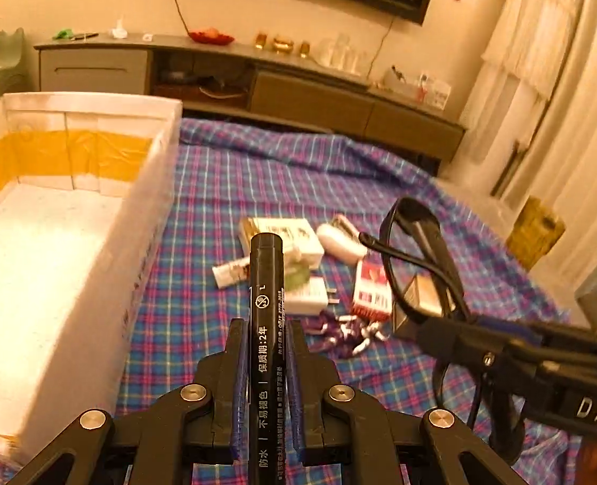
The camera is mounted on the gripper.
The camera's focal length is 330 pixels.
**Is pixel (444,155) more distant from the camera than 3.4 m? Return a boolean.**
False

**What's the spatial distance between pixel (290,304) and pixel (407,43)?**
The estimated distance from pixel (407,43) to pixel (290,304) is 1.89 m.

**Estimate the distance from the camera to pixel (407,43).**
From the lens, pixel (407,43) is about 1.59 m away.

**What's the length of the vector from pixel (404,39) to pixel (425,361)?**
Pixel (404,39) and pixel (425,361) are 1.89 m apart.

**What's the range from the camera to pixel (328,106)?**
The range from the camera to pixel (328,106) is 1.44 m.

